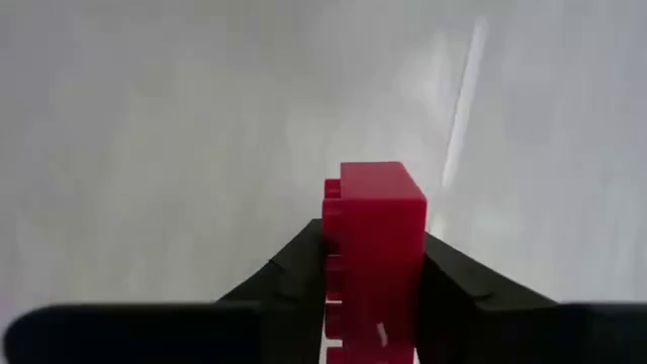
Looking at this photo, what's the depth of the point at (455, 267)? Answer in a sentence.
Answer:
The depth is 0.072 metres.
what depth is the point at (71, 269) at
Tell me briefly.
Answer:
0.181 metres.
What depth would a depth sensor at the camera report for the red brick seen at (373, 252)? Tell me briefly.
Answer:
0.078 metres from the camera.
